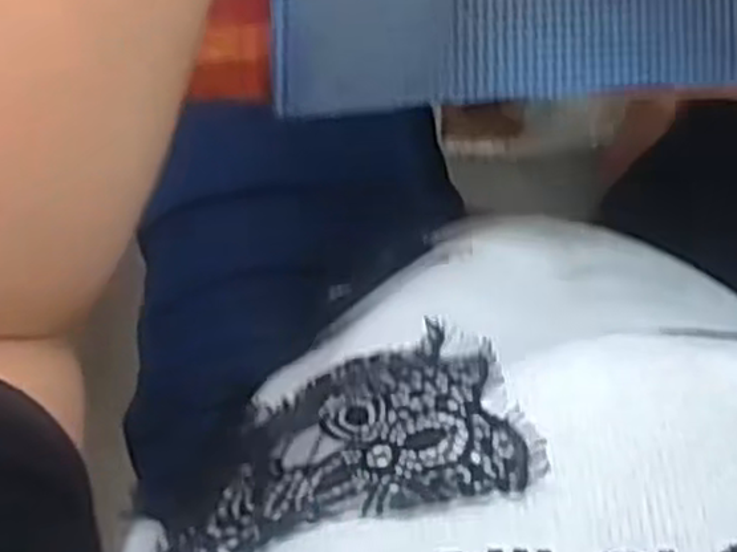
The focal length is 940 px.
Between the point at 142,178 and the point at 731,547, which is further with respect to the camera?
the point at 142,178

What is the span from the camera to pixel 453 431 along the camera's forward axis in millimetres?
245

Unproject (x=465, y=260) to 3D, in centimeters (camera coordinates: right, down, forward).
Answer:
(4.1, -0.7, 39.9)

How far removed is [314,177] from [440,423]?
29.1 cm

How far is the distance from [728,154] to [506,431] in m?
0.391

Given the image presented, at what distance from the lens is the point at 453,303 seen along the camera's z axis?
36.8 centimetres

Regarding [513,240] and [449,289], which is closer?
[449,289]

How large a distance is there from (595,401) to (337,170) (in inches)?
11.01

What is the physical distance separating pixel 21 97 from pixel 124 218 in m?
0.053

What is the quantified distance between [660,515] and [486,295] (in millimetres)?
153

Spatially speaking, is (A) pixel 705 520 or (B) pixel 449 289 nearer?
(A) pixel 705 520

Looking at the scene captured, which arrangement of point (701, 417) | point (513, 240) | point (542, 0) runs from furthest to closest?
point (513, 240) → point (542, 0) → point (701, 417)

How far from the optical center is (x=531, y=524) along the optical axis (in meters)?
0.234

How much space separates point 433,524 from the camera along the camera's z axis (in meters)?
0.227

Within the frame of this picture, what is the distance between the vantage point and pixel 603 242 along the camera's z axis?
0.454 metres

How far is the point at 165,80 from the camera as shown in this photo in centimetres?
29.0

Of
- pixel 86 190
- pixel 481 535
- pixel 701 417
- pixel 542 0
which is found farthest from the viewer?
pixel 542 0

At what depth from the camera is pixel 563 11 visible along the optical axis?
0.359 metres

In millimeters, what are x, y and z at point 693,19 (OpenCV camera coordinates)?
(130, -103, 357)

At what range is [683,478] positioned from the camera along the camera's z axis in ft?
0.800

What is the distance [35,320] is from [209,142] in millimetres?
257

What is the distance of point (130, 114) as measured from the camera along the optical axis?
0.940 feet

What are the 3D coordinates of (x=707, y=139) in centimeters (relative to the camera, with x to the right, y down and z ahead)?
(21.9, -8.8, 58.4)
